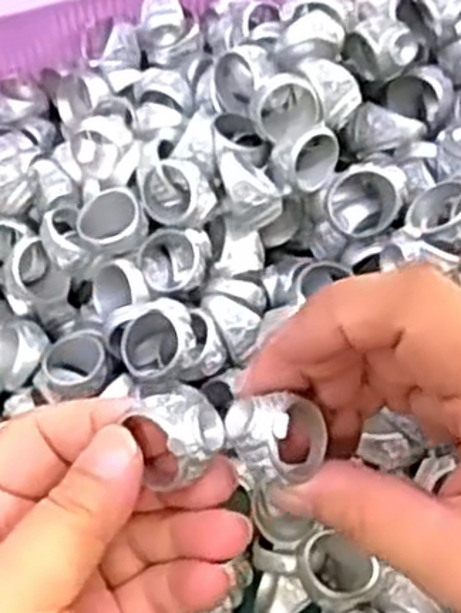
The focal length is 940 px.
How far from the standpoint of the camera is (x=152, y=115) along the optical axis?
1.189 feet

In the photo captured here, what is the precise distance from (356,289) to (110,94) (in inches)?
8.27

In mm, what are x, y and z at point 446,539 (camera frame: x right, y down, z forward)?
(52, 57, 228)

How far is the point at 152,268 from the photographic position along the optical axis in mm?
353

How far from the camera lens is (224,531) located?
0.245 m

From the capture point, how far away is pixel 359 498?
0.241 m

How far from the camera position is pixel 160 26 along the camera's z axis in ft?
1.312

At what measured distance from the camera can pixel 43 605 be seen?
21.3 cm

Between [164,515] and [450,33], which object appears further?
[450,33]

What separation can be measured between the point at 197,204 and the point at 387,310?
13.5 cm

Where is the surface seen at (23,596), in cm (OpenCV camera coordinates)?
(-4.7, 6.6, 21.0)

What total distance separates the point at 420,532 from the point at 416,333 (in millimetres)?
54

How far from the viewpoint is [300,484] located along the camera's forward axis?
0.811ft

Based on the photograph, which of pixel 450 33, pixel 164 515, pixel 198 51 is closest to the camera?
pixel 164 515

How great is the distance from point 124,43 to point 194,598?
24.9 cm

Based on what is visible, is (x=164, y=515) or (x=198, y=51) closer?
(x=164, y=515)

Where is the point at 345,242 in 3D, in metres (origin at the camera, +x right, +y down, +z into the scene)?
(0.042, -0.023, 0.351)

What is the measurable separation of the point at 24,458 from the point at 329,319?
9.1 cm

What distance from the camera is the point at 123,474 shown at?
235mm

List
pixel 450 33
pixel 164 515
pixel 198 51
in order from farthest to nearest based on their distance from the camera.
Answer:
1. pixel 198 51
2. pixel 450 33
3. pixel 164 515

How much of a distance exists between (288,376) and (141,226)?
0.384 ft

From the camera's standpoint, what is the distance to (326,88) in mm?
344
